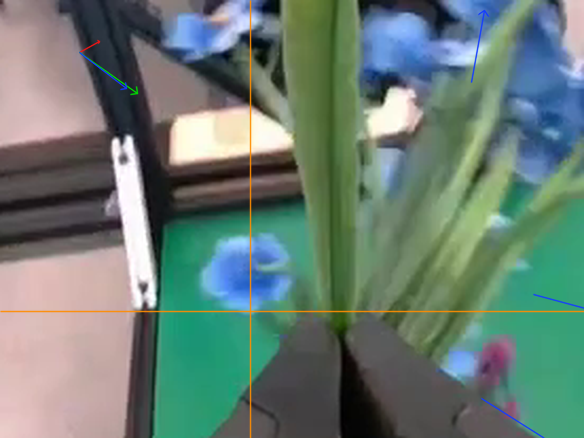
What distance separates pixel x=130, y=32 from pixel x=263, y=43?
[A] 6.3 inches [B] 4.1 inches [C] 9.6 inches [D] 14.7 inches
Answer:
[C] 9.6 inches
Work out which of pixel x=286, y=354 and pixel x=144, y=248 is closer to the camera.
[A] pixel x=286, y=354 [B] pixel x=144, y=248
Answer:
[A] pixel x=286, y=354
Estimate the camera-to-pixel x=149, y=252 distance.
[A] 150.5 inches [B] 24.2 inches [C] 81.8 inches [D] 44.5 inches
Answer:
[B] 24.2 inches
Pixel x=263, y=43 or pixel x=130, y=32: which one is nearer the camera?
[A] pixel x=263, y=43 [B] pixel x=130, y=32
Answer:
[A] pixel x=263, y=43
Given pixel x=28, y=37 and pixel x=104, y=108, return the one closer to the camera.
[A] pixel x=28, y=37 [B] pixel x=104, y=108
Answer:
[B] pixel x=104, y=108
